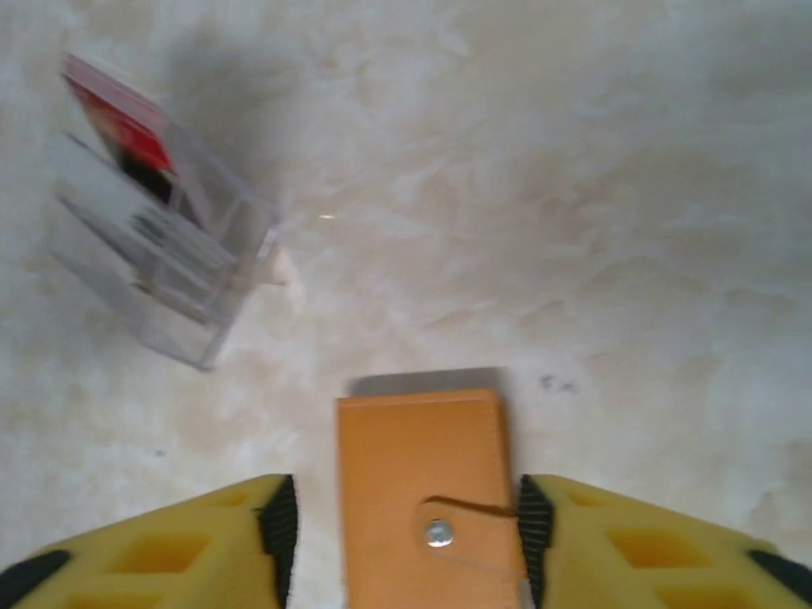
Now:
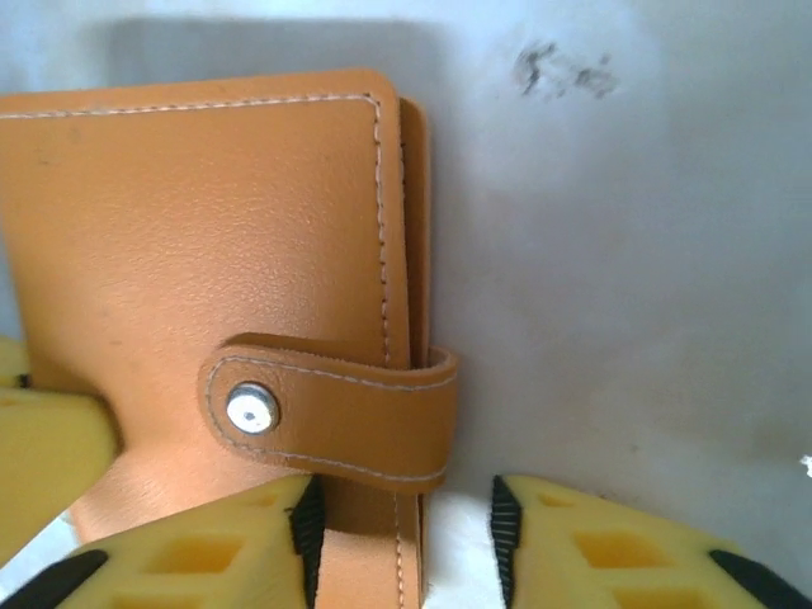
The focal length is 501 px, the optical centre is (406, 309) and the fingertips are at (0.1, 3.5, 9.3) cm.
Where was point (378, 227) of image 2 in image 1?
[492, 448]
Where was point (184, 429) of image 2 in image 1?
[403, 548]
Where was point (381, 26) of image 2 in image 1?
[483, 369]
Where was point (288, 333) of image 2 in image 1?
[454, 496]
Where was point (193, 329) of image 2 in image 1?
[409, 494]
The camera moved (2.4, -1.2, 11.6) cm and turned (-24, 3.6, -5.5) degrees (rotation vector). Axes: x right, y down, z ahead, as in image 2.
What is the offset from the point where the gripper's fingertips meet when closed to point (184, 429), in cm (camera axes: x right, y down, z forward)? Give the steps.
Same point in image 1: (403, 548)
Lens distortion: small
With the camera's turn undone = (403, 548) rotated by (24, -3.6, 5.5) degrees = (362, 320)
Parallax in x = 362 - 184 = 178 px
Pixels from centre = 362 - 406 = -44 px
Depth = (focal length × move right - pixels from centre × move ahead) / parallax = (501 × 2.4 - (-44) × 11.6) / 178 = (1202.4 - (-510.4)) / 178 = 1712.8 / 178 = 9.6 cm
Right of the camera = (x - centre x) × depth / focal length = (184 - 406) × 9.6 / 501 = -4.3 cm
Down from the camera = (y - centre y) × depth / focal length = (429 - 309) × 9.6 / 501 = 2.3 cm
Offset = (right, down, depth) - fingertips = (-4.3, 2.3, 9.6) - (0.1, 3.5, 9.3) = (-4.4, -1.2, 0.3) cm
Between the fingers? maybe
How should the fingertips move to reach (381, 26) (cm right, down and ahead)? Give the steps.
Same point in image 1: (483, 369)
Lens distortion: small
With the camera's turn undone = (483, 369) rotated by (24, -3.6, 5.5) degrees = (457, 161)
Parallax in y = 161 - 26 = 135 px
Pixels from centre = 161 - 309 = -148 px
Depth = (focal length × move down - pixels from centre × move ahead) / parallax = (501 × (-1.2) - (-148) × 11.6) / 135 = (-601.2 - (-1716.8)) / 135 = 1115.6 / 135 = 8.3 cm
Right of the camera = (x - centre x) × depth / focal length = (381 - 406) × 8.3 / 501 = -0.4 cm
Down from the camera = (y - centre y) × depth / focal length = (26 - 309) × 8.3 / 501 = -4.7 cm
Offset = (right, down, depth) - fingertips = (-0.4, -4.7, 8.3) - (0.1, 3.5, 9.3) = (-0.5, -8.2, -1.0) cm
Between the fingers? no
